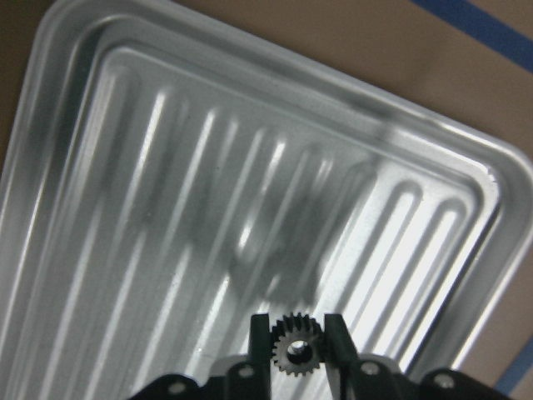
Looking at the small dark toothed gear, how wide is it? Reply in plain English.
Something like 1.7cm.
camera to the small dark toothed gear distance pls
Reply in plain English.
Estimated at 14.3cm.
